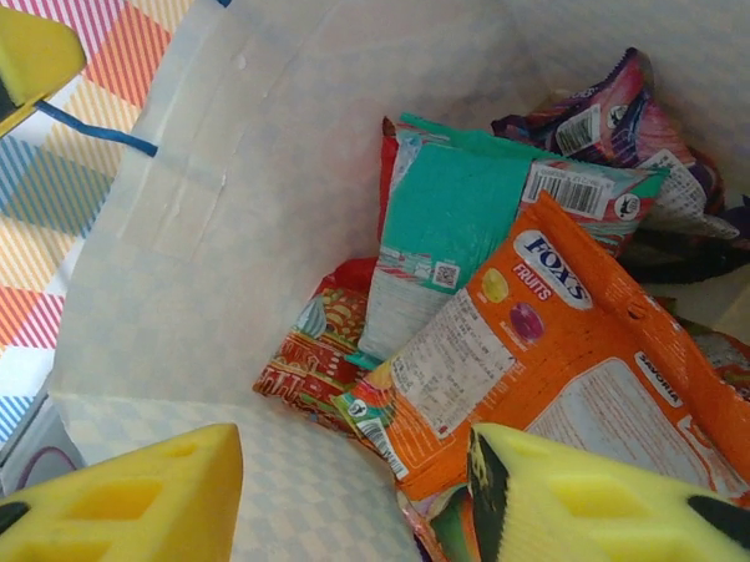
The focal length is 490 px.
How far ahead along the tool axis is the orange snack packet seen at (x=552, y=347) from the TCP?

89 millimeters.

Give the horizontal offset in the image from the fingertips to the orange snack packet seen at (x=552, y=347).

Right by 79 millimeters.

